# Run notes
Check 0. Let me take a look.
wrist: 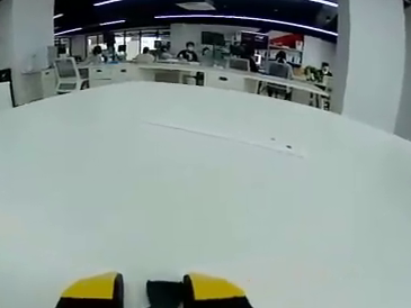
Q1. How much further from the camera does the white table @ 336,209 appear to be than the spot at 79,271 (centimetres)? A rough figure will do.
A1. by 10 centimetres

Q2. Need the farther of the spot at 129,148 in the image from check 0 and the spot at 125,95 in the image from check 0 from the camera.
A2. The spot at 125,95 in the image from check 0 is farther.

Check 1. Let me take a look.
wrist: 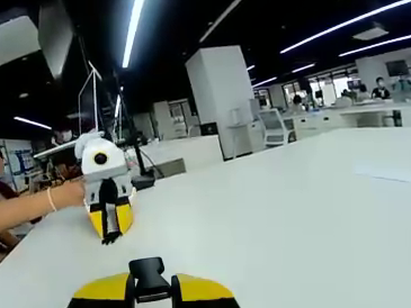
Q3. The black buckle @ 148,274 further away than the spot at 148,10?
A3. no

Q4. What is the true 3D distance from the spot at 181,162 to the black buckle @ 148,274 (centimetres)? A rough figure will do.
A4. Straight line: 211 centimetres.

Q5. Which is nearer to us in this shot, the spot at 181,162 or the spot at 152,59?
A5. The spot at 181,162 is in front.

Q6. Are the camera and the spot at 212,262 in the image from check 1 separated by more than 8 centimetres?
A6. yes

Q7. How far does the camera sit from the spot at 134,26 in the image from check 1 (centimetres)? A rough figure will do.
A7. 314 centimetres or so.

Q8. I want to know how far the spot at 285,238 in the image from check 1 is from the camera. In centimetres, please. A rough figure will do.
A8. About 22 centimetres.

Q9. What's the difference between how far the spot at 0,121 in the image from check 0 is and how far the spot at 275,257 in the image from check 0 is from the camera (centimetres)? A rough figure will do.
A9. The spot at 0,121 in the image from check 0 sits 23 centimetres further back.

